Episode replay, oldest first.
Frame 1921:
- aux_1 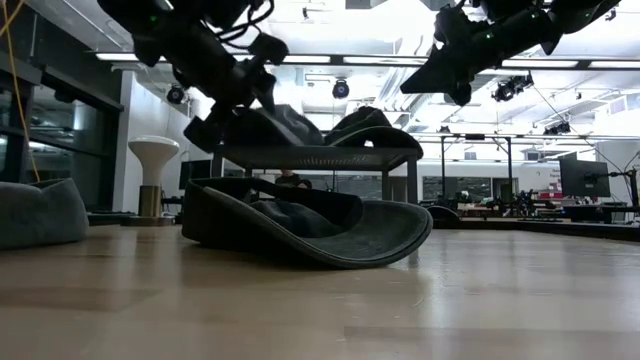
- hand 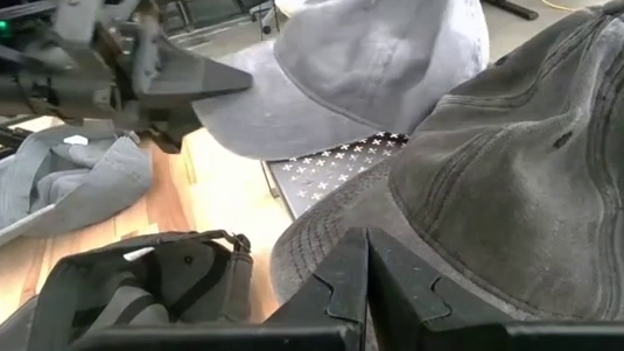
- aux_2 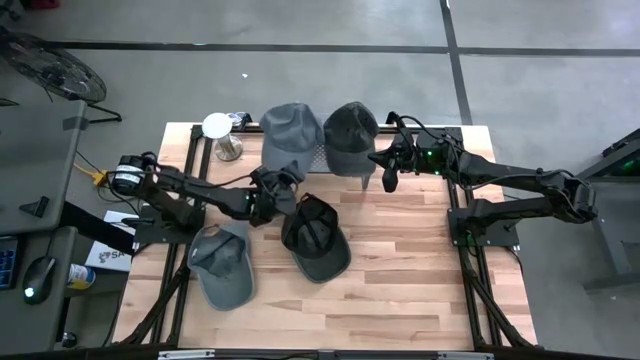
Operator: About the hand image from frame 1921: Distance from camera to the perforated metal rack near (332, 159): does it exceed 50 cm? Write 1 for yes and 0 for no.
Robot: 0
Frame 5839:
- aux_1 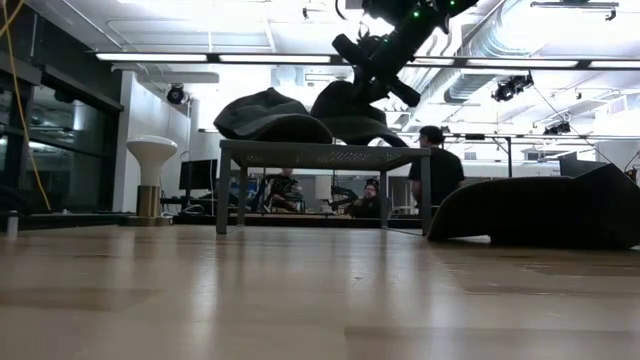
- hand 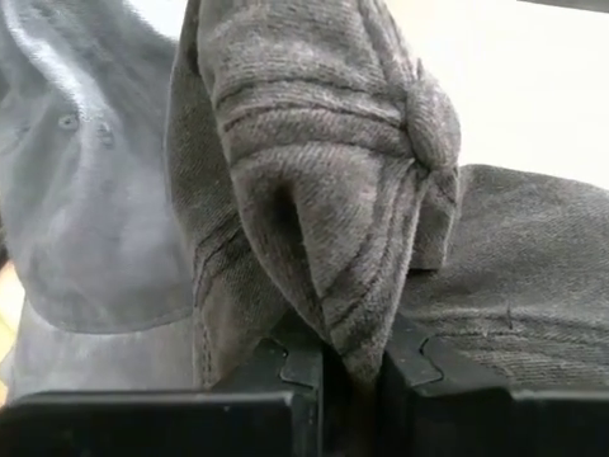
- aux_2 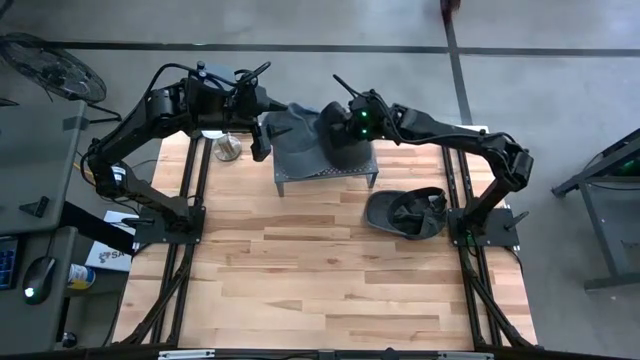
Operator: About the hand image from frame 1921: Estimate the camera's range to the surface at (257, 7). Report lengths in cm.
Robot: 347.0 cm
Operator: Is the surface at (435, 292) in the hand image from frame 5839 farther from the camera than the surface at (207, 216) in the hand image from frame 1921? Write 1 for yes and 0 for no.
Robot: 0
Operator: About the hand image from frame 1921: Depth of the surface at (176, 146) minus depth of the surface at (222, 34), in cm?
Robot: -290.0 cm
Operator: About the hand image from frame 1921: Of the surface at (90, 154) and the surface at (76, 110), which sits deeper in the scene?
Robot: The surface at (90, 154)
